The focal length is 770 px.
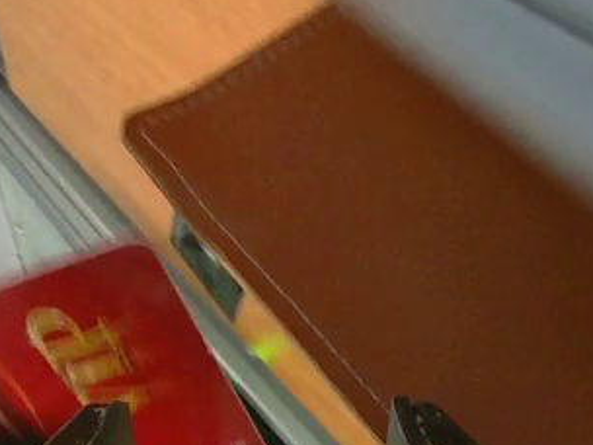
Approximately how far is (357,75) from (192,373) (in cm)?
8.4

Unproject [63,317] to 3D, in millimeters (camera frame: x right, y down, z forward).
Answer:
(-36, 14, 117)

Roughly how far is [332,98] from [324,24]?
27mm

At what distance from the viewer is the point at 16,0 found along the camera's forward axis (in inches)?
15.90

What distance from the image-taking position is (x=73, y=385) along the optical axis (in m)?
0.126

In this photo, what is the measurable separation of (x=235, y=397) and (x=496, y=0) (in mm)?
97

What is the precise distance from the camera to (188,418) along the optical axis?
0.134 meters

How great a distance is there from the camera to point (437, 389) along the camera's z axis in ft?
0.442

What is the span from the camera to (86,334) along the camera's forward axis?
11.9 cm

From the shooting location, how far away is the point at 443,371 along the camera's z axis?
0.137 meters

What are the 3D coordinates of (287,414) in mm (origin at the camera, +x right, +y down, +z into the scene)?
(-4, 88, 361)

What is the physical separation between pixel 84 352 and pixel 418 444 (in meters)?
0.058

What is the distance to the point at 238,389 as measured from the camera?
38.4 cm

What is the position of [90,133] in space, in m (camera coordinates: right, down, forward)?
(-0.110, -0.048, 0.404)

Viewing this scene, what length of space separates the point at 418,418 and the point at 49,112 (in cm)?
39.8

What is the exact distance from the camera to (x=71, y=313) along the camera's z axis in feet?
0.381

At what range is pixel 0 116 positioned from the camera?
1.763ft
